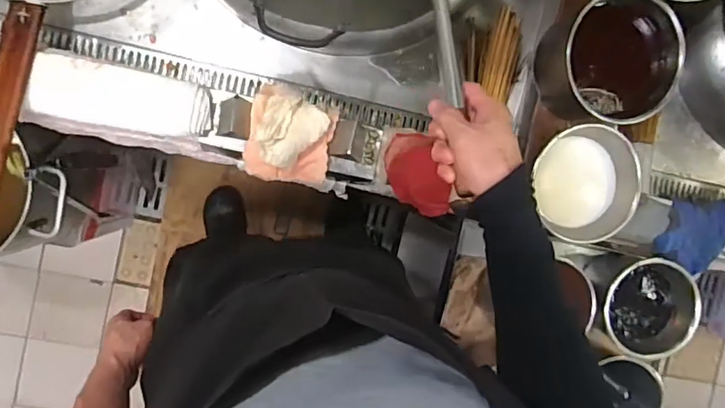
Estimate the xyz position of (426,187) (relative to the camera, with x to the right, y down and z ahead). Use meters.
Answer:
(0.095, -0.025, 0.753)

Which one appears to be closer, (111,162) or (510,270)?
(510,270)

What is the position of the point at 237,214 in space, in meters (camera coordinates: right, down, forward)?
(-0.360, 0.030, 1.475)

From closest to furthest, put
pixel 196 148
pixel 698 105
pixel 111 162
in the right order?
pixel 196 148 → pixel 698 105 → pixel 111 162

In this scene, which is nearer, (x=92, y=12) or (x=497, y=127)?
(x=497, y=127)

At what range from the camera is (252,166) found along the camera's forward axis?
0.721 m

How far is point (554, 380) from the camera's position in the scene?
1.543ft

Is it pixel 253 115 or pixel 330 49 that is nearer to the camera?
pixel 253 115

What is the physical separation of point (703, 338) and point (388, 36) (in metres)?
1.431

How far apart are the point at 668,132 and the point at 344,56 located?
0.555 m

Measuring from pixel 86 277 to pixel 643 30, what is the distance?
145.7cm

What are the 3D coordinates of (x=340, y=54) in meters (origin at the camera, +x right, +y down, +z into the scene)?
(-0.034, -0.236, 0.798)

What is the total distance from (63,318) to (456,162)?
1400 mm

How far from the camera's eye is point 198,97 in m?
0.689

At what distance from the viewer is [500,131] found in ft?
1.550

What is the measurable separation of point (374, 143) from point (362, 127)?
1.11 inches

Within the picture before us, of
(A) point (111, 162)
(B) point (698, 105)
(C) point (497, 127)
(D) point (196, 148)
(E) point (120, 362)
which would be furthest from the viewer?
(A) point (111, 162)

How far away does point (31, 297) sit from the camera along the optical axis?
4.751 ft

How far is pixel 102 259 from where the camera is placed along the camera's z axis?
1.443m

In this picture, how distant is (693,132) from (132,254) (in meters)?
1.382

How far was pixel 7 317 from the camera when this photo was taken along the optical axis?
1.449 m

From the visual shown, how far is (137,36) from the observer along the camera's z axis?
0.765 m

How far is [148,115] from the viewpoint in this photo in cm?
69.9
